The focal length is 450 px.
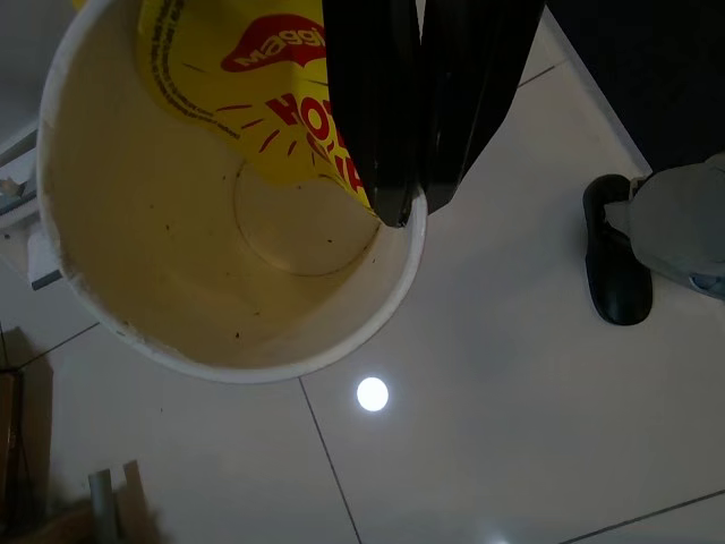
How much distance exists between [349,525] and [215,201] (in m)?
0.55

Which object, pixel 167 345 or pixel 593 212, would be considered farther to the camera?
pixel 593 212

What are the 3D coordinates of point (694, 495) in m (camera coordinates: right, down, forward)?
(0.372, 0.242, 0.496)

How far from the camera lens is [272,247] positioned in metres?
0.17

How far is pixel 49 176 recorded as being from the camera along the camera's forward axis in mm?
88

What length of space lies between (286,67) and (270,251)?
7.5 cm

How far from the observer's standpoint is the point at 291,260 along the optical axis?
0.17 m

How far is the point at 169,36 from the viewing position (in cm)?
9.2

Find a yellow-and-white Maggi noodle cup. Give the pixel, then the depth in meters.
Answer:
(216,227), 0.158 meters

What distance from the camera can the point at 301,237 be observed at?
16.9 cm

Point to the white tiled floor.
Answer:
[476,375]

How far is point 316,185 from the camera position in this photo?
165mm

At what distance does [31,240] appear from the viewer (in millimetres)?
734

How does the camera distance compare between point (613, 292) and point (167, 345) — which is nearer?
point (167, 345)

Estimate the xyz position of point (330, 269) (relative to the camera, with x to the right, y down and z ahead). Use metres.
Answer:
(-0.012, -0.004, 0.167)

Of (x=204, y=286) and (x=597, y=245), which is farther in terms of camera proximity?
(x=597, y=245)

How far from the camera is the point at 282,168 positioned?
158 mm

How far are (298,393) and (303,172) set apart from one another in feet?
1.64

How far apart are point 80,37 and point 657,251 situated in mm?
429
